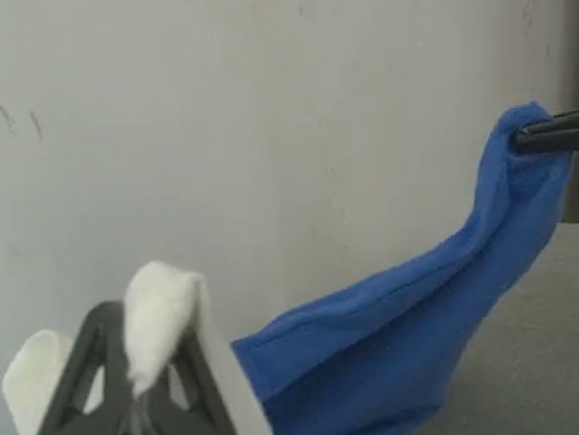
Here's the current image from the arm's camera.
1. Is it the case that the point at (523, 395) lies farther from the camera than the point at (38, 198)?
Yes
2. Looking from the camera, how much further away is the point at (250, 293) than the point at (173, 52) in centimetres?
9.9
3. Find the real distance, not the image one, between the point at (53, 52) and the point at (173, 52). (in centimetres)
8.1
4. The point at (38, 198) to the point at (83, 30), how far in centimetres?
8.9
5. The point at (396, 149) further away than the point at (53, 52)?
Yes
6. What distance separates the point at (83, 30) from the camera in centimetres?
34.2
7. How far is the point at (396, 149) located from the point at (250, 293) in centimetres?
20.3
